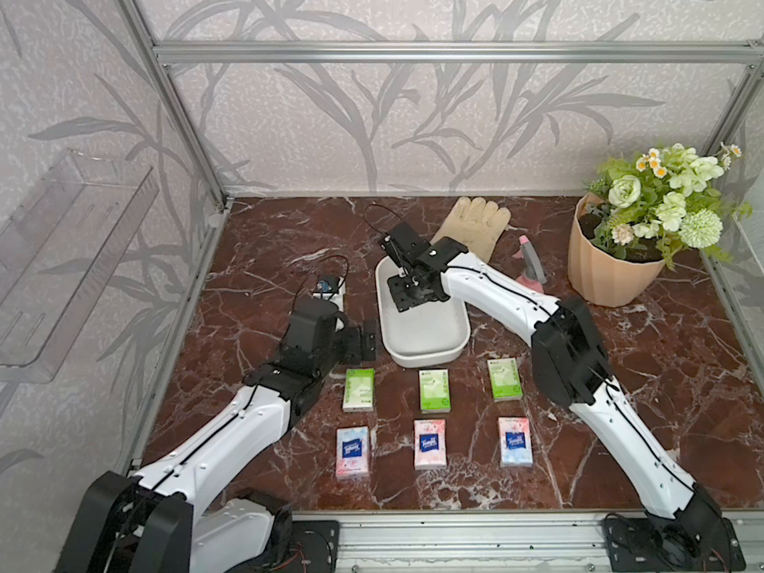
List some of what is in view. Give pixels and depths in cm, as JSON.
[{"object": "pink blue Tempo pack", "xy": [353, 443], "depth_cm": 82.1}, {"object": "pink Tempo pack", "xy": [429, 433], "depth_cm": 83.4}, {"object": "artificial green white flowers", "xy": [626, 203], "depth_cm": 86.0}, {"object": "aluminium front rail", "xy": [441, 549], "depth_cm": 76.1}, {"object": "terracotta flower pot", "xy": [605, 278], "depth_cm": 91.3}]
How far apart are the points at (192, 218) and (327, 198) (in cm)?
31.5
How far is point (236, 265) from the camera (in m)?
1.100
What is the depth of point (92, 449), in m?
0.829
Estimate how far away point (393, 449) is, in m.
0.847
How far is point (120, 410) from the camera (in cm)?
89.3
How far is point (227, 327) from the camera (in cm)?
100.0
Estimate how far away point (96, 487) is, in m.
0.426
